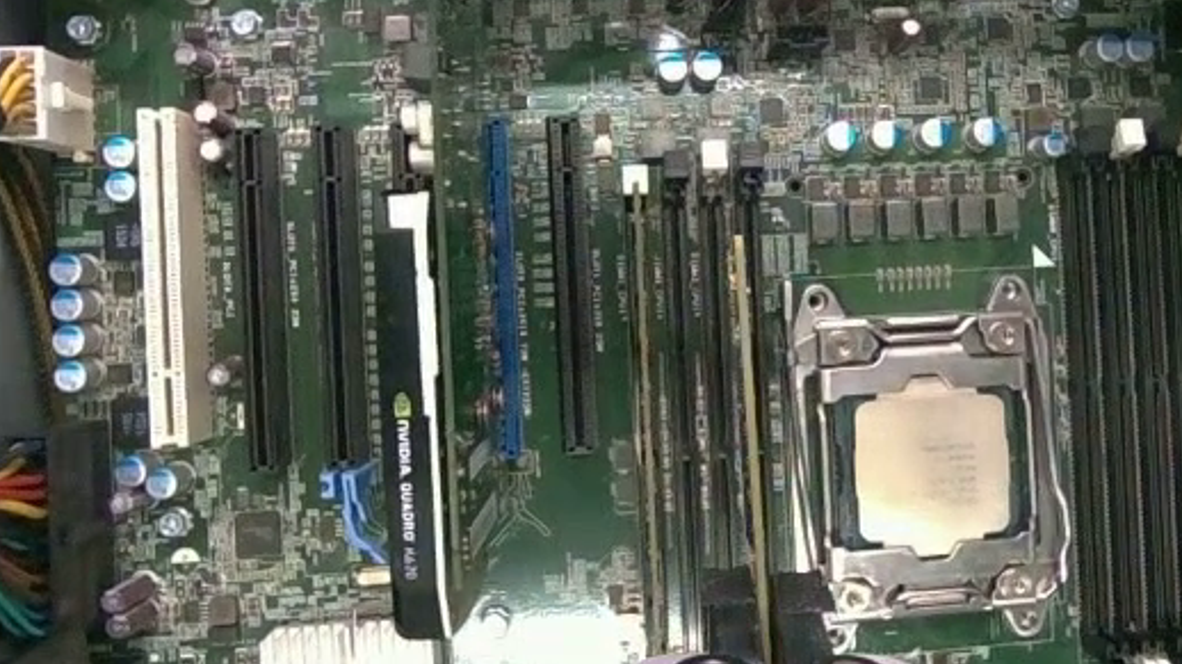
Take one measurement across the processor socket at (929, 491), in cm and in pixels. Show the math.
Actual size ≈ 8.3 cm
Opposite edges: (923, 316), (934, 613)
Size in the image = √((934 − 923)² + (613 − 316)²) = 297 px
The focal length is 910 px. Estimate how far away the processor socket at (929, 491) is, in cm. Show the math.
Distance from the camera = focal length × actual size ÷ size in the image = 910 × 8.3 ÷ 297 = 25.4 cm
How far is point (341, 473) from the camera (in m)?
0.228
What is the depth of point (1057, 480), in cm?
25.4
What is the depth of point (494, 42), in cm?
24.8
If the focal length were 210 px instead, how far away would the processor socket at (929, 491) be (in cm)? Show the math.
Distance from the camera = focal length × actual size ÷ size in the image = 210 × 8.3 ÷ 297 = 5.9 cm
